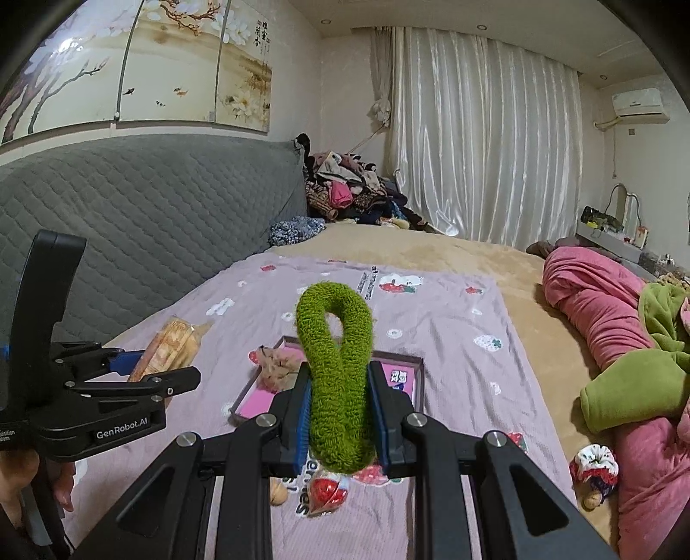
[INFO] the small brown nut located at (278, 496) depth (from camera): 27 centimetres.
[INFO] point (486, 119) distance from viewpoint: 185 centimetres.
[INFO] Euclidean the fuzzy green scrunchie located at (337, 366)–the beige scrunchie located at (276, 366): 39 centimetres.
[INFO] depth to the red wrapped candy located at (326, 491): 26 centimetres.
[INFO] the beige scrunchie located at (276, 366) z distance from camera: 47 centimetres.
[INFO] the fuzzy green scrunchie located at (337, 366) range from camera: 10 centimetres.
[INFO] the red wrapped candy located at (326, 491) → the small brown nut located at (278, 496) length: 7 centimetres.
